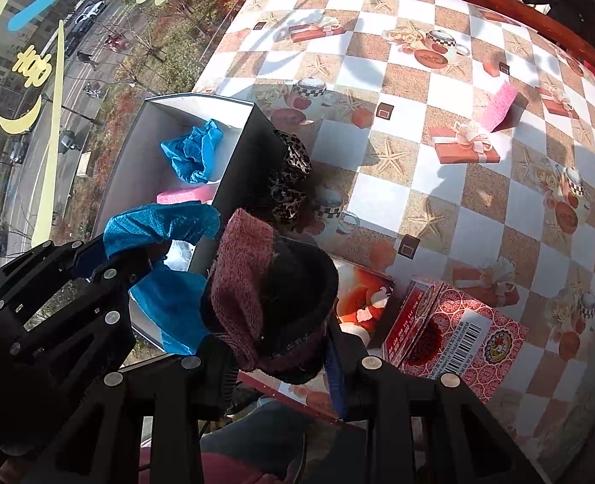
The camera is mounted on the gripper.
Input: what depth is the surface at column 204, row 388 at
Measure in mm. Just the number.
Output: 67
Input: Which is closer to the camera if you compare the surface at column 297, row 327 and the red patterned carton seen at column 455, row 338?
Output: surface at column 297, row 327
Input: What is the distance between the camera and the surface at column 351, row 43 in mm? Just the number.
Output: 317
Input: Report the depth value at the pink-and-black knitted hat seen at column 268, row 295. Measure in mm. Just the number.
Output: 96
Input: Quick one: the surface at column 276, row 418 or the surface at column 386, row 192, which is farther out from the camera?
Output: surface at column 276, row 418
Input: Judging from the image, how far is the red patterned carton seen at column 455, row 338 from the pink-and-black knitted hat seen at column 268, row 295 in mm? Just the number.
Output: 113
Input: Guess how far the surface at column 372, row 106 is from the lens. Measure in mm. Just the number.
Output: 301
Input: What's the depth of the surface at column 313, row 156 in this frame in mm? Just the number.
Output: 318
